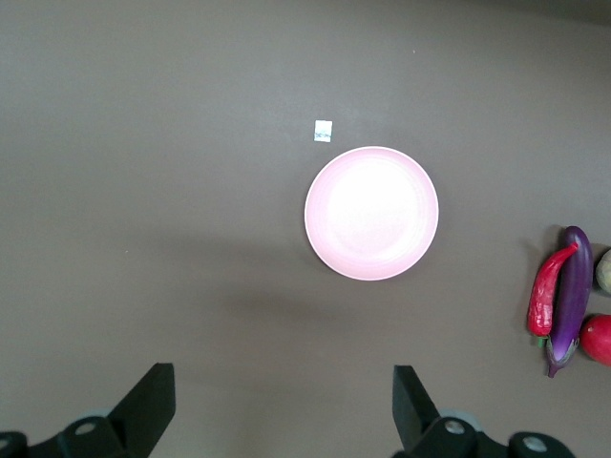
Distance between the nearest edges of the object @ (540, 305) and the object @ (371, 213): 18.4 centimetres
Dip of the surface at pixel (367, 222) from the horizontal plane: 1 degree
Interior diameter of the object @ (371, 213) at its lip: 18.2 centimetres
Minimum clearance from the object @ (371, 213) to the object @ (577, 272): 20.1 centimetres
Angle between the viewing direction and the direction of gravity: 8 degrees
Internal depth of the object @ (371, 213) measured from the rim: 1.4 centimetres
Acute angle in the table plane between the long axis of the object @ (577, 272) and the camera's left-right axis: 88 degrees
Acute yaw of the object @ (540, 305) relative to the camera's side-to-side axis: 79 degrees
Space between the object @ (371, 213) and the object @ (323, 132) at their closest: 2.7 centimetres
